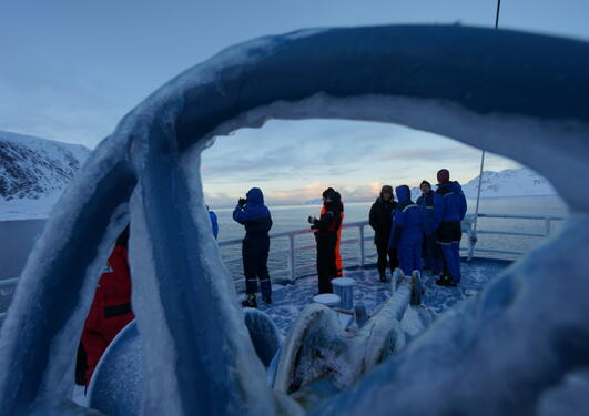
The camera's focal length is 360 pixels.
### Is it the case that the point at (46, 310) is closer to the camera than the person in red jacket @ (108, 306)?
Yes

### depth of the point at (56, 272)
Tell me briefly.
That's 5.4 ft.

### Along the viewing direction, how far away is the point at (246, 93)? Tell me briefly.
I'd say 4.8 ft.

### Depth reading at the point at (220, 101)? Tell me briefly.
4.8 ft from the camera.

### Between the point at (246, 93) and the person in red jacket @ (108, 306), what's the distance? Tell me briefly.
I get 7.1 ft.

